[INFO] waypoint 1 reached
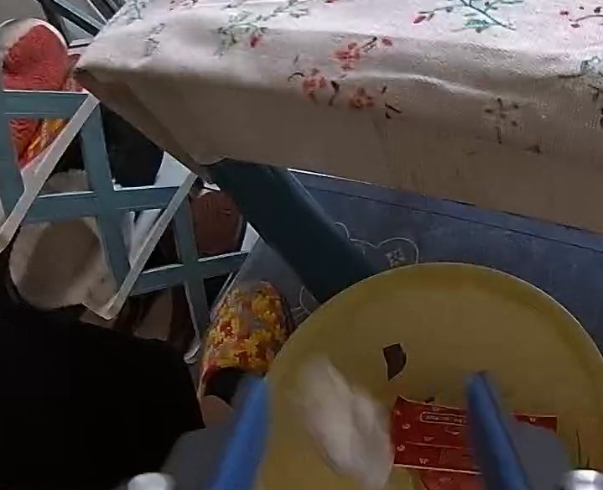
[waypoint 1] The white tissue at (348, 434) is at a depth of 14.8 inches.
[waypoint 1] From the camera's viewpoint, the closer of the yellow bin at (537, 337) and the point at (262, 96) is the point at (262, 96).
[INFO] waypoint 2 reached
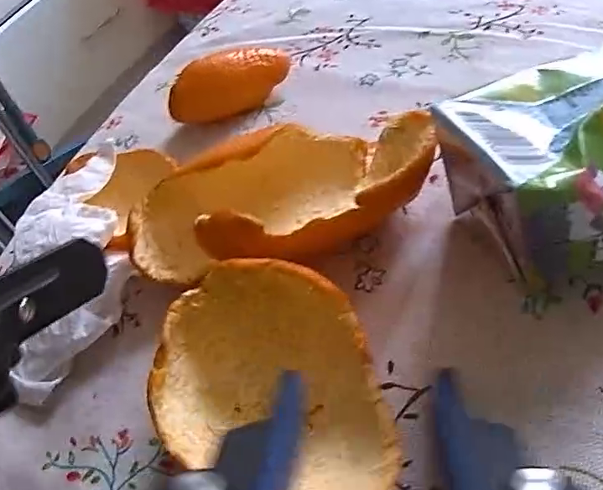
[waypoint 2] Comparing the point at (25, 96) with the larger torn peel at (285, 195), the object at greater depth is the point at (25, 96).
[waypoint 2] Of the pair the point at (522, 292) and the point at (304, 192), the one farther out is the point at (304, 192).
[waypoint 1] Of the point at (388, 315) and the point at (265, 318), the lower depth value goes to the point at (388, 315).
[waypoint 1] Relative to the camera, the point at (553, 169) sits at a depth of 5.3 inches.
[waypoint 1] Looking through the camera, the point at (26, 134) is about 18.2 inches away.
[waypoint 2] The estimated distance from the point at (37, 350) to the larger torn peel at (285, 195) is 4.2 inches.
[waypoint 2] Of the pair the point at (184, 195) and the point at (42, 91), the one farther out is the point at (42, 91).
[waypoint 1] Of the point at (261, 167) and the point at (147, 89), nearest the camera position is the point at (147, 89).
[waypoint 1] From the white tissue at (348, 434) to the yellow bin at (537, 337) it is 6.6 inches.
